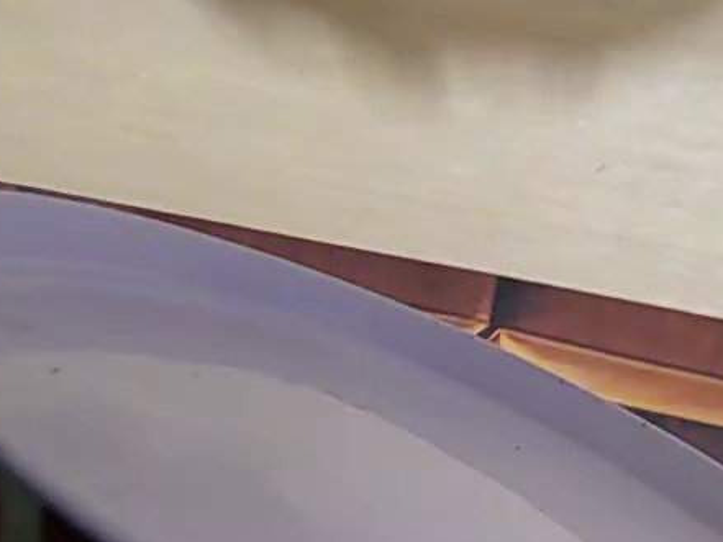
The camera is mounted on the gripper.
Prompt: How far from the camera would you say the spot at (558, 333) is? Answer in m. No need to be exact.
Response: around 0.62 meters

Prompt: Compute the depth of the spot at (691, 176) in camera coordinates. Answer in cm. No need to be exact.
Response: around 27 centimeters

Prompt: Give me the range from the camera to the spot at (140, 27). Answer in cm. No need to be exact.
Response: around 25 centimeters

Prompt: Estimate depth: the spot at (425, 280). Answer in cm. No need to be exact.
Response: around 64 centimeters

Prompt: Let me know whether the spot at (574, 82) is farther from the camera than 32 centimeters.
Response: no

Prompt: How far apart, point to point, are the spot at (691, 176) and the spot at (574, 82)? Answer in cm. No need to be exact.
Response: around 7 centimeters

